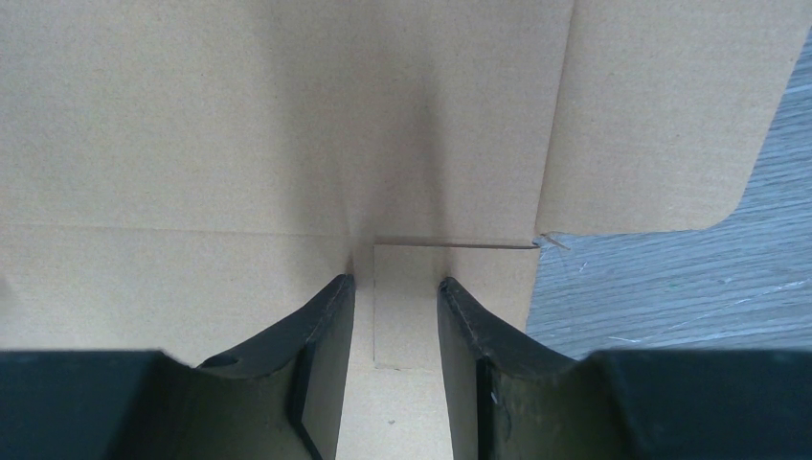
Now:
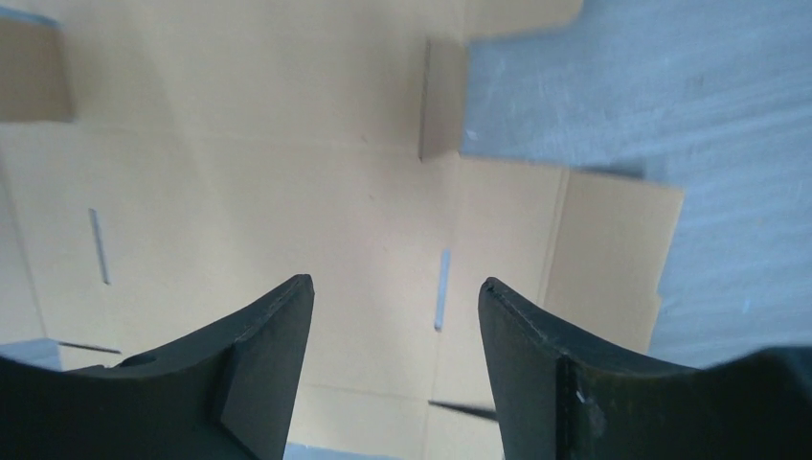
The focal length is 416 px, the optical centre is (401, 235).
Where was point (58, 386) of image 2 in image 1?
on the gripper
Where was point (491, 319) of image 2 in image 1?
on the gripper
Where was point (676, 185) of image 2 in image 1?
hidden
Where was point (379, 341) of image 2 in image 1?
out of view
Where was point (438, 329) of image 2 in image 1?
out of view
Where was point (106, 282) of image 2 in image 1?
out of view
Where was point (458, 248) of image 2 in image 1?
hidden
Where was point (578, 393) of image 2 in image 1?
on the gripper
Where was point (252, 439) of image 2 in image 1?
on the gripper
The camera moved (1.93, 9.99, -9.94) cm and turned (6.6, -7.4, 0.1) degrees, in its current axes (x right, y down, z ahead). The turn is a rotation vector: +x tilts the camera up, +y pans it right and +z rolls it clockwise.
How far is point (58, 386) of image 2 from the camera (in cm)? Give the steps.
Match in image 1: it moves with the camera, so can't triangulate
Estimated depth ≈ 4.3 cm
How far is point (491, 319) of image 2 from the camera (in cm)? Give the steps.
Match in image 1: it moves with the camera, so can't triangulate
Estimated depth ≈ 12.8 cm
